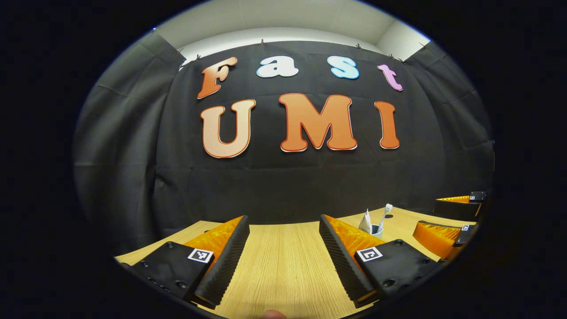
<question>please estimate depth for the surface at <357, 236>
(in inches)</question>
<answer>~3.4 in</answer>
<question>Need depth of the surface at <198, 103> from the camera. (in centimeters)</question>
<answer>~52.1 cm</answer>
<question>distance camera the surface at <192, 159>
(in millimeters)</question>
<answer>~517 mm</answer>
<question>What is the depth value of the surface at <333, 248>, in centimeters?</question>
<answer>~8.7 cm</answer>
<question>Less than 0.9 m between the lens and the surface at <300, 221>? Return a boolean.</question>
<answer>True</answer>
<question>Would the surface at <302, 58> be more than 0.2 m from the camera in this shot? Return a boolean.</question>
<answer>True</answer>
